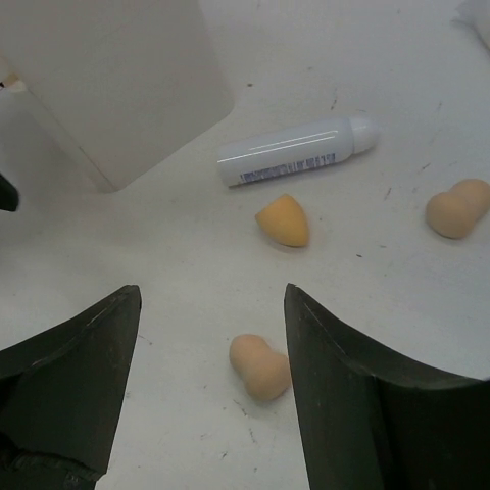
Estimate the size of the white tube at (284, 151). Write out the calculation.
True size ≈ 15.4 cm
Endpoints: (220, 168), (378, 129)
Size in the image = √((378 − 220)² + (168 − 129)²) = 163 px
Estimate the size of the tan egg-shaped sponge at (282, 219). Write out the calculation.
True size ≈ 4.8 cm
Endpoints: (270, 203), (303, 246)
Size in the image = √((303 − 270)² + (246 − 203)²) = 54 px
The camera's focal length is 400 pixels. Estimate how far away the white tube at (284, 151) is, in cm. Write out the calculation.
Distance = focal length × true size / size in the image = 400 × 15.4 / 163 = 37.8 cm
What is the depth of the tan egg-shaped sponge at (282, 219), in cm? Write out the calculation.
Distance = focal length × true size / size in the image = 400 × 4.8 / 54 = 35.6 cm
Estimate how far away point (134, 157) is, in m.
0.45
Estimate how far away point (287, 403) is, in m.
0.31
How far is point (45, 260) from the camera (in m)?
0.45
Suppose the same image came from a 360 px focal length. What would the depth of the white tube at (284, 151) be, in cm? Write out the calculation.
Distance = focal length × true size / size in the image = 360 × 15.4 / 163 = 34.0 cm
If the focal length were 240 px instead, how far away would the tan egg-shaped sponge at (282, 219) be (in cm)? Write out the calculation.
Distance = focal length × true size / size in the image = 240 × 4.8 / 54 = 21.3 cm
